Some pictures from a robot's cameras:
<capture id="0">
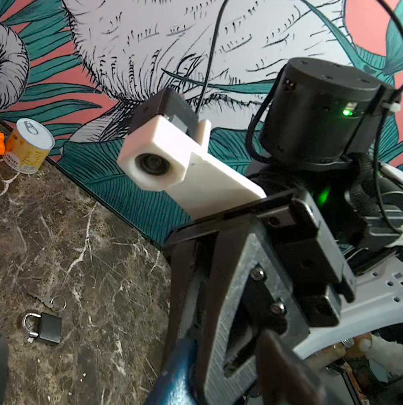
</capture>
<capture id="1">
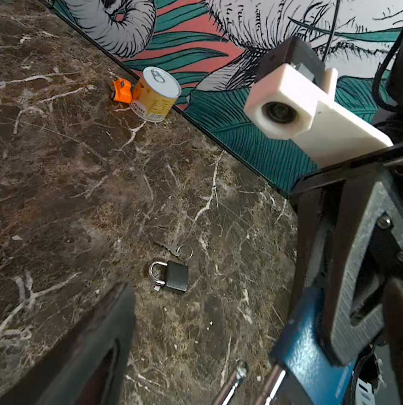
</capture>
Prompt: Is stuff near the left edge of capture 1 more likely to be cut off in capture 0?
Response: yes

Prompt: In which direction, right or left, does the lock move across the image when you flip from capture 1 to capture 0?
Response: left

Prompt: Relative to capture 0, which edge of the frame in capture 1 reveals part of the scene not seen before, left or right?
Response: left

